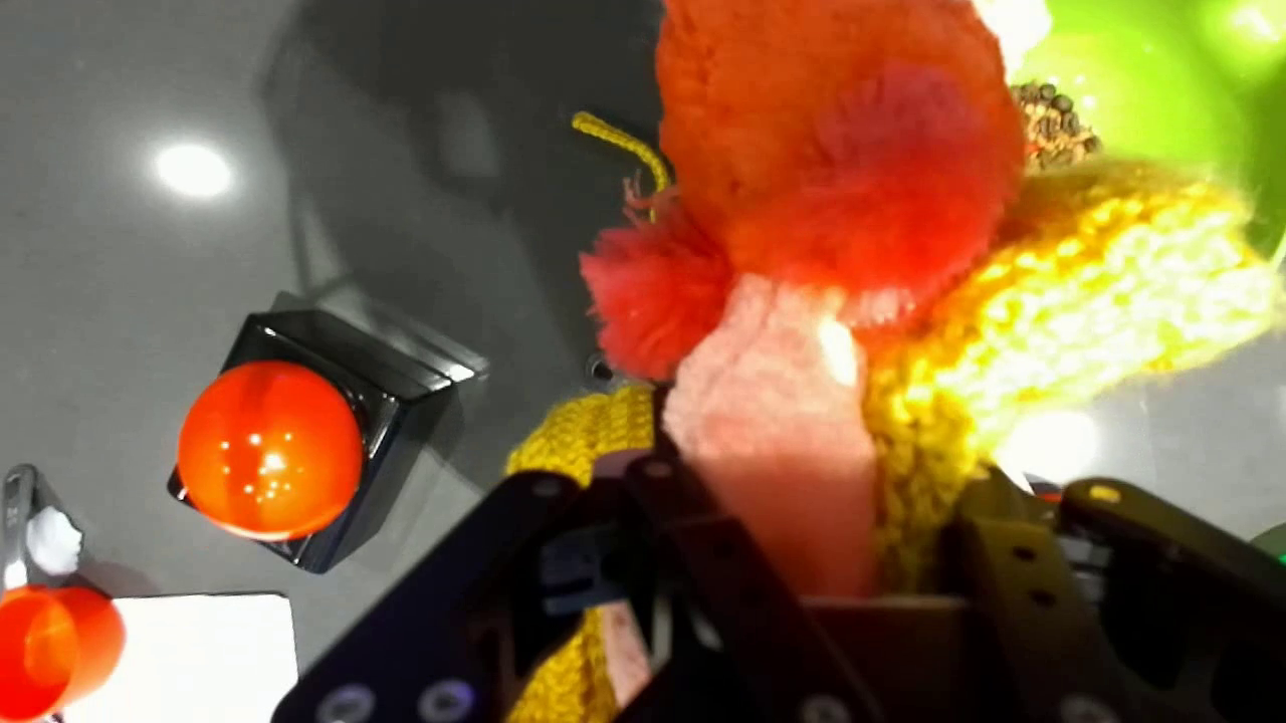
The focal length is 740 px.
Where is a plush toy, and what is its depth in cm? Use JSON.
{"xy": [881, 294], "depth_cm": 12.5}
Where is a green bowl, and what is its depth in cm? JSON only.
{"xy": [1167, 66], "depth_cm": 34.9}
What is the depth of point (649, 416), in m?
0.163
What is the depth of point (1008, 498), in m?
0.120
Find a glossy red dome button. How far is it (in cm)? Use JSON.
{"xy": [269, 438], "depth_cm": 33.5}
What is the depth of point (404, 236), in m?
0.431
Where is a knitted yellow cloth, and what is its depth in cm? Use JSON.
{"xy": [1122, 289], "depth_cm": 11.8}
